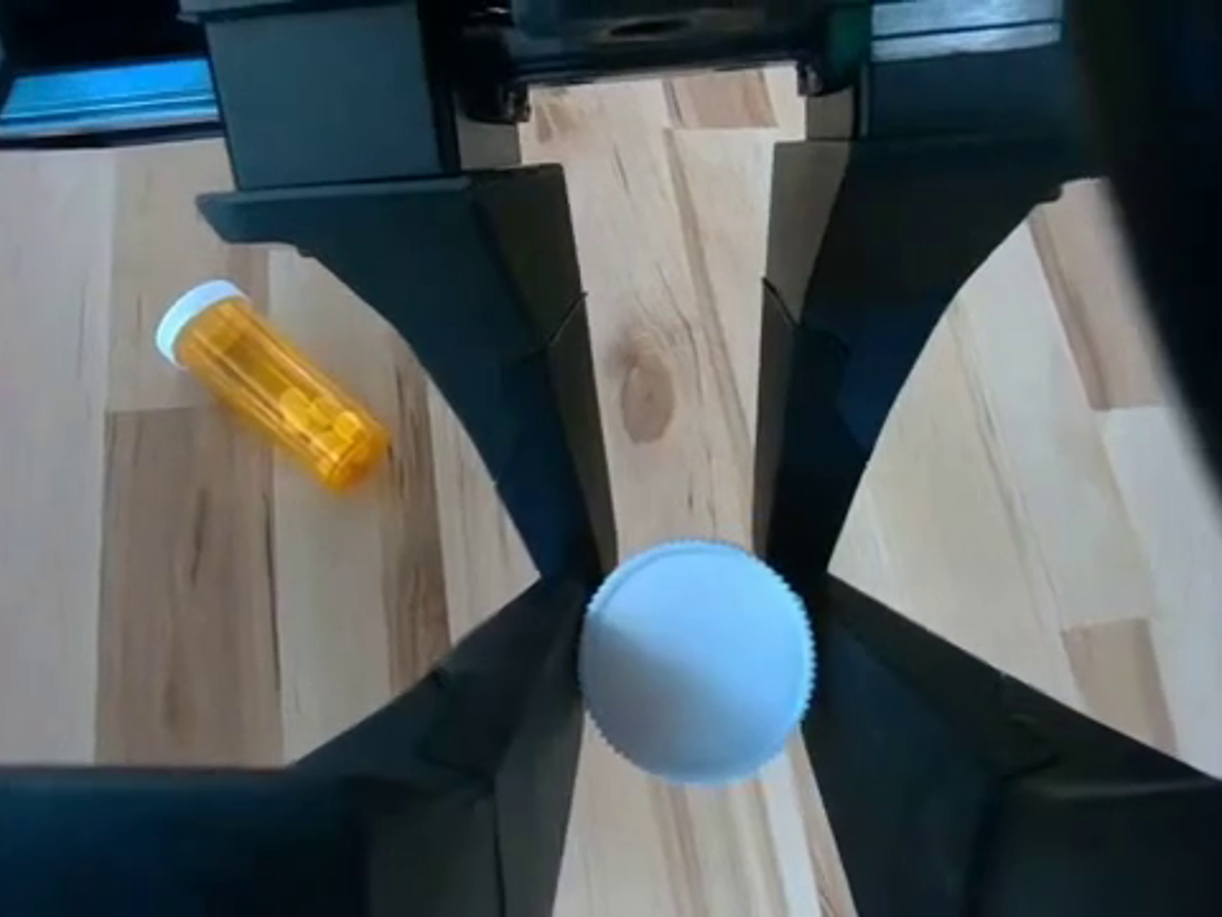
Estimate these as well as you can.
the loose orange bottle at (271,390) span: 6.6cm
the loose orange bottle at (271,390) physical width: 2.4cm
the white-capped bottle at (696,668) vs the loose orange bottle at (271,390) closest: the white-capped bottle
range the loose orange bottle at (271,390) to the white-capped bottle at (696,668): 17.3cm
